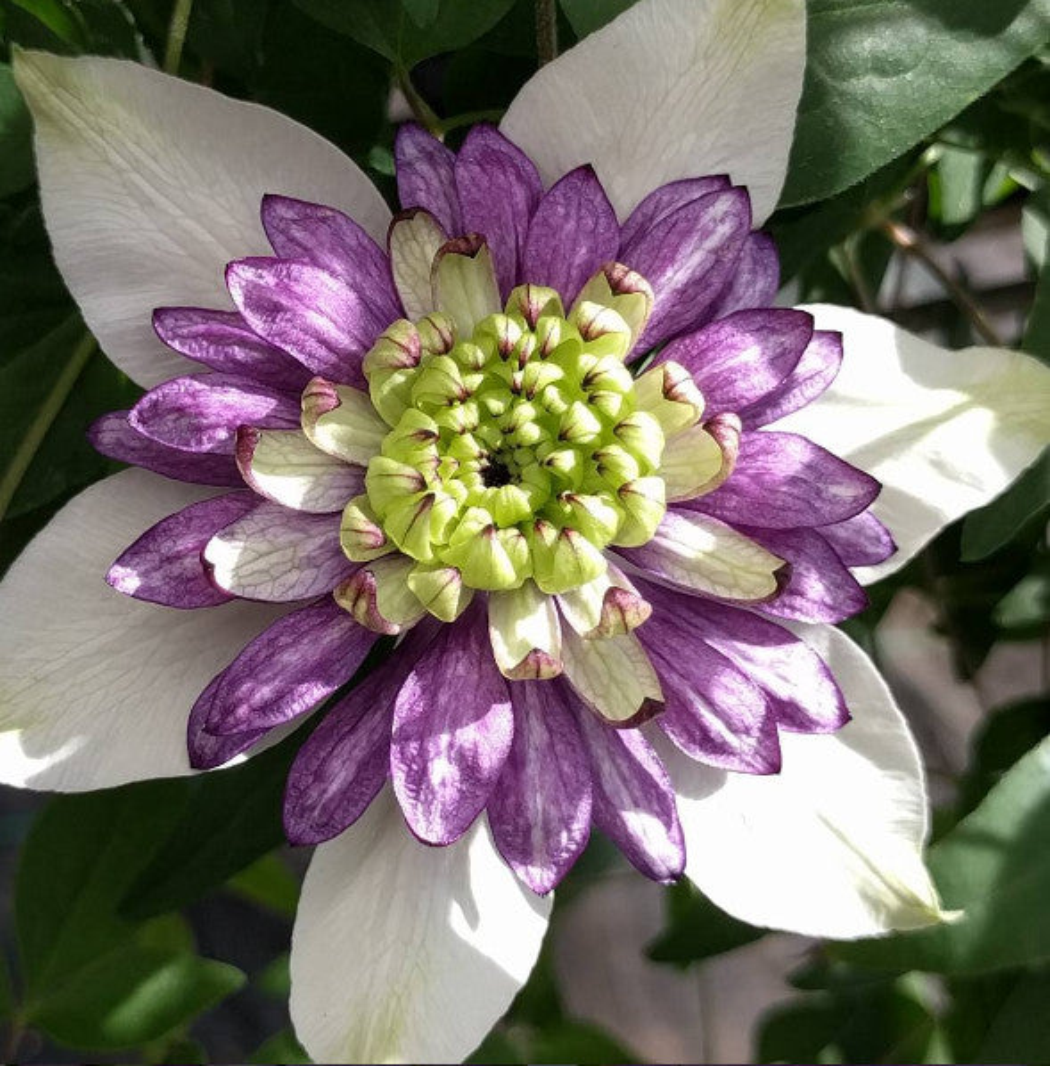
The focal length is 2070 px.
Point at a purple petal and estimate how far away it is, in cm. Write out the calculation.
Pixel: (451, 731)
Edges: (434, 842), (471, 606)
Size in the image = sqrt((471 - 434)^2 + (842 - 606)^2) = 239 px
Real size ≈ 2.1 cm
Distance from the camera = focal length * real size / size in the image = 2070 * 2.1 / 239 = 18.2 cm
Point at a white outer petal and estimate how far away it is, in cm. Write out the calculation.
Pixel: (164, 191)
Edges: (40, 166), (382, 234)
Size in the image = sqrt((382 - 40)^2 + (234 - 166)^2) = 349 px
Real size ≈ 3.2 cm
Distance from the camera = focal length * real size / size in the image = 2070 * 3.2 / 349 = 19.0 cm
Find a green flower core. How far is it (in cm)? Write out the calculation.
Pixel: (510, 446)
Edges: (346, 546), (628, 375)
Size in the image = sqrt((628 - 346)^2 + (546 - 375)^2) = 330 px
Real size ≈ 3.0 cm
Distance from the camera = focal length * real size / size in the image = 2070 * 3.0 / 330 = 18.8 cm
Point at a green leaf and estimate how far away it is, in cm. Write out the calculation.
Pixel: (132, 997)
Edges: (32, 1020), (243, 974)
Size in the image = sqrt((243 - 32)^2 + (1020 - 974)^2) = 216 px
Real size ≈ 2.7 cm
Distance from the camera = focal length * real size / size in the image = 2070 * 2.7 / 216 = 25.9 cm
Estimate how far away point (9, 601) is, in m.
0.188
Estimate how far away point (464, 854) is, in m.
0.190
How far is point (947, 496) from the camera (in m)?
0.191
